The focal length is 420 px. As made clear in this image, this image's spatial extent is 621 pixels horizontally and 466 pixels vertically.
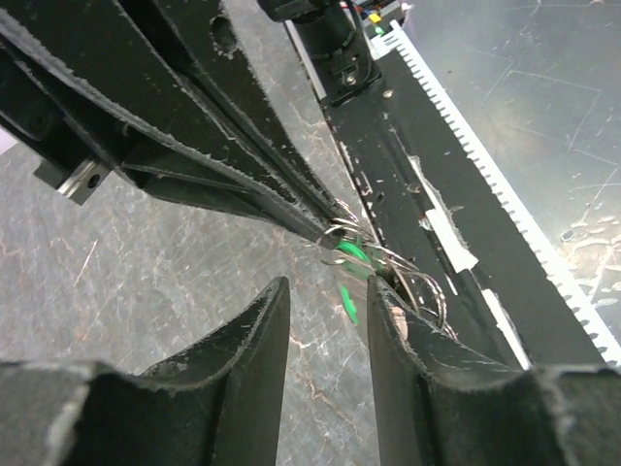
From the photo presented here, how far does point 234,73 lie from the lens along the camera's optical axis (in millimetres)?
118

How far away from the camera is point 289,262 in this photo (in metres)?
0.451

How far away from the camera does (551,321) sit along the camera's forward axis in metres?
0.317

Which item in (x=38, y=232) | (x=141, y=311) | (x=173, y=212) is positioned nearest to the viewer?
(x=141, y=311)

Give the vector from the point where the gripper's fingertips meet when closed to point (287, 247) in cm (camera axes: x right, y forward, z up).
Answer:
(-3.0, 31.1, 0.4)

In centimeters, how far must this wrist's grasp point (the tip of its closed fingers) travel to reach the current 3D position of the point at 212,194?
5.6

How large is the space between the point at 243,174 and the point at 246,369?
65 mm

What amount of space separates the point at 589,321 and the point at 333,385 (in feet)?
0.711

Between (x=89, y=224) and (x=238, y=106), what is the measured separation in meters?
0.596

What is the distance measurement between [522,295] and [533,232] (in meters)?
0.057

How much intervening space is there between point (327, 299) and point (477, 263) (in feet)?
0.479

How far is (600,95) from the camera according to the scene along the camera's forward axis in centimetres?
37.0

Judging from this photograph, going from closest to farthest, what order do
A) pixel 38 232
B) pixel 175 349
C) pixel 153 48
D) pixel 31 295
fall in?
pixel 153 48 → pixel 175 349 → pixel 31 295 → pixel 38 232

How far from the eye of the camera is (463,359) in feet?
0.259

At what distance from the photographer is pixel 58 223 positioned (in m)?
0.669

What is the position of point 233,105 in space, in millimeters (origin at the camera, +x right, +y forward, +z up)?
(-22, 119, 36)

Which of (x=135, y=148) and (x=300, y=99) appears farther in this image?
(x=300, y=99)

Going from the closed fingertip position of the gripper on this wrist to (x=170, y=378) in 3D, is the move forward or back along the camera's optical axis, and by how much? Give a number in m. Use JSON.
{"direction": "back", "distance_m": 0.078}

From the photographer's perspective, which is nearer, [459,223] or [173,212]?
[459,223]

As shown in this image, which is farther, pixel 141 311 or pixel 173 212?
pixel 173 212

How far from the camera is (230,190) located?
0.476ft

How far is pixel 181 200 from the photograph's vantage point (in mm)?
162

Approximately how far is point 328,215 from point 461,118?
336 mm

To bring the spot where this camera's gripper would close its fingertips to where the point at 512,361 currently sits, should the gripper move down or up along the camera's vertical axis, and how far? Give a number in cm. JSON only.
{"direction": "down", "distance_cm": 8.2}

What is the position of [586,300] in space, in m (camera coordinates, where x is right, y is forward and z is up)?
(0.215, 0.313, -0.052)

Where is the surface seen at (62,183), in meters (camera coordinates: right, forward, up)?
(-0.086, 0.149, 0.017)

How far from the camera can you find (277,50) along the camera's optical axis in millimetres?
602
